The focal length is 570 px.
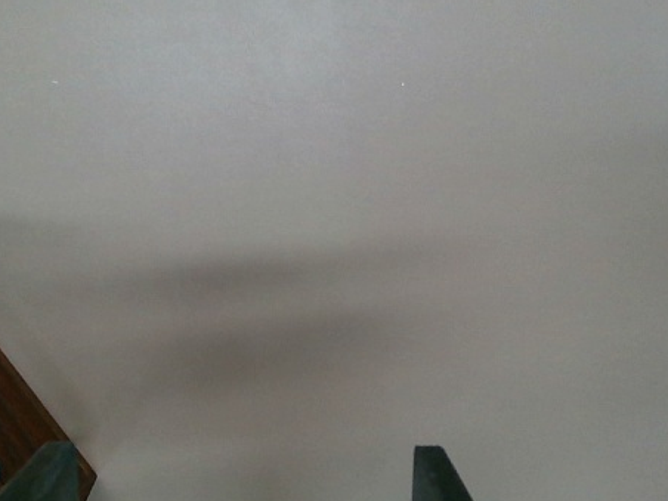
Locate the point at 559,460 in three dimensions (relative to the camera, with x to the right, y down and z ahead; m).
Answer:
(0.254, 0.239, 0.678)

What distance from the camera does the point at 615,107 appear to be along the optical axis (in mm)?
587

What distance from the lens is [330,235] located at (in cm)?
58.2

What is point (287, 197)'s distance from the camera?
0.567 metres

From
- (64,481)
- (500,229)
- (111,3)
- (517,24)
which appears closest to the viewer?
(64,481)

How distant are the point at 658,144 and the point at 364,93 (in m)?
0.303

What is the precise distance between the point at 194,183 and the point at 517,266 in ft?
1.125

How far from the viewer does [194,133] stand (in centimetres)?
54.2

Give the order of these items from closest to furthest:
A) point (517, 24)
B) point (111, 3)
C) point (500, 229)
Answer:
point (111, 3) → point (517, 24) → point (500, 229)

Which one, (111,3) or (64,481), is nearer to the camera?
(64,481)

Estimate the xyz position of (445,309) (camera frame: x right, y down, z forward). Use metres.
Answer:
(0.116, 0.062, 0.616)

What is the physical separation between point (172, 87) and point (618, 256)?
487 millimetres

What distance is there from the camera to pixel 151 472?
2.045 ft

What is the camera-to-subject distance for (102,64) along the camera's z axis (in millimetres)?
515

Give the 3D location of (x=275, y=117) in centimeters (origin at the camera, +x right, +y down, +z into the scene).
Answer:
(-5.7, -12.8, 54.7)

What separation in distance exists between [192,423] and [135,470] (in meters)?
0.088

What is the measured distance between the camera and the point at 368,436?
64.2 centimetres

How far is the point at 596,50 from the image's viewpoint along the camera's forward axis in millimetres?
570

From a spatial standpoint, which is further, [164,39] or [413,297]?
[413,297]

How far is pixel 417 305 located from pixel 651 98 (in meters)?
0.307

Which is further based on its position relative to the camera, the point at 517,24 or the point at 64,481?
the point at 517,24

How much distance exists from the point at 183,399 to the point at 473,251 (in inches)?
13.51

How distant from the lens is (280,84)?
0.540m
